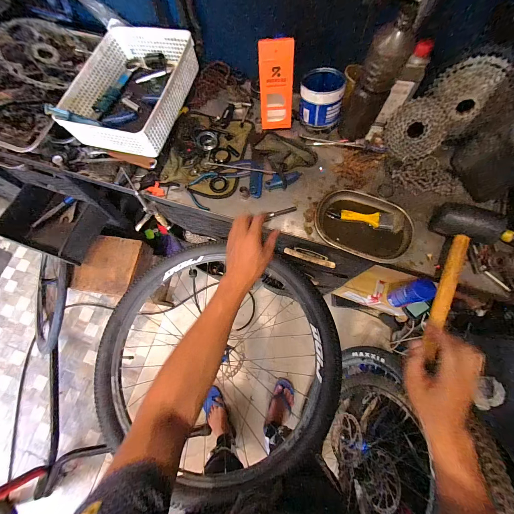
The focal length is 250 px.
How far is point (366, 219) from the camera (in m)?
0.571
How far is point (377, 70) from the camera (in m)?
0.483
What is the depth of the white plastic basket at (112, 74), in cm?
63.6
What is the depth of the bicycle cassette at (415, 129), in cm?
58.7
